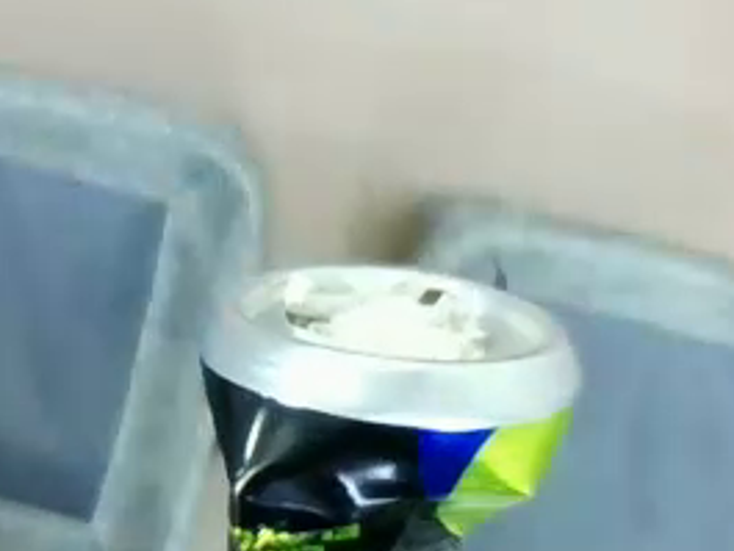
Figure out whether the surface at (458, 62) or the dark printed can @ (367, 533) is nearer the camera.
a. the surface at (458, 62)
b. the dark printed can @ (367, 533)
b. the dark printed can @ (367, 533)
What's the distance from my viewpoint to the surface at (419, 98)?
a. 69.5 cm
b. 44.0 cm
b. 44.0 cm
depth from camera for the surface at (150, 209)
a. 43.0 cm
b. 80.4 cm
a. 43.0 cm
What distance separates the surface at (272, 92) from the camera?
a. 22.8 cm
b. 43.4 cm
b. 43.4 cm
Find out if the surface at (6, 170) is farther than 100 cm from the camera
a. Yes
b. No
b. No
